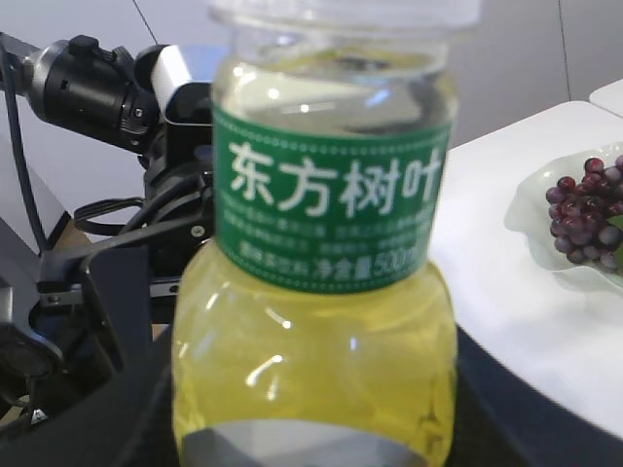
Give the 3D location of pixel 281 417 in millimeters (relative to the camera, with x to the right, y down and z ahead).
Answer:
(-5, 33, 78)

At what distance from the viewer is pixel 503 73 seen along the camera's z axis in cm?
110.1

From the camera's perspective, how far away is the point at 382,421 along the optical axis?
8.0cm

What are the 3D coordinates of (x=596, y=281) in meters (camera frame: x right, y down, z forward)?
(0.279, 0.066, 0.475)

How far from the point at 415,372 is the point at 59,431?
0.056 meters

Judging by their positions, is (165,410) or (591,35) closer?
(165,410)

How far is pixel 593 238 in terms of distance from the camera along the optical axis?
0.472 metres

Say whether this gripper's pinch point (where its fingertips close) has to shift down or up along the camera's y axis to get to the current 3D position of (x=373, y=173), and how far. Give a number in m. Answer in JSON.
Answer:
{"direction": "up", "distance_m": 0.031}

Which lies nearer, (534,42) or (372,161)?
(372,161)

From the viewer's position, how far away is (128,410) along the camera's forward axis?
7.4cm

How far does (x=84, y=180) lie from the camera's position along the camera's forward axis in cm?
121.5

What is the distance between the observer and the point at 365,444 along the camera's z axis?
8.0 cm

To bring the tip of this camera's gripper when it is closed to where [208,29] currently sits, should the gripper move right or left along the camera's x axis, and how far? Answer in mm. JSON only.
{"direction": "left", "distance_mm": 209}

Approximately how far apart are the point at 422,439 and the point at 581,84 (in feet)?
4.165

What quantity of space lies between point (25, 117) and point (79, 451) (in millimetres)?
1247

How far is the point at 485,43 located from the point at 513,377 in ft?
3.644

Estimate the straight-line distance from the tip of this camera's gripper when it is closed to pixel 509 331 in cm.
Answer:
40.8

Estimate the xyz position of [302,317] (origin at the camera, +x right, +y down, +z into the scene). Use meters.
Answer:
(-0.002, 0.017, 0.078)

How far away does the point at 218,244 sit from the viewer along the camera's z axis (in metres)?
0.087

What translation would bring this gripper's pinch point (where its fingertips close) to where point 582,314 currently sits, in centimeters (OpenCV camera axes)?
(25.5, 6.9, 33.3)

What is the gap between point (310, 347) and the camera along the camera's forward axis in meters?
0.078

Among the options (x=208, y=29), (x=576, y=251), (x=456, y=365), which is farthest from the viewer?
(x=208, y=29)

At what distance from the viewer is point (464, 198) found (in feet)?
2.213

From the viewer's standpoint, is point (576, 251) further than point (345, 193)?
Yes

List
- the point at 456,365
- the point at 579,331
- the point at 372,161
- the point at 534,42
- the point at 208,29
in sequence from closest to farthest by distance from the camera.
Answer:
the point at 372,161 → the point at 456,365 → the point at 579,331 → the point at 208,29 → the point at 534,42

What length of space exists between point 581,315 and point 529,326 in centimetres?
4.7

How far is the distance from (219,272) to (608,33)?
50.45 inches
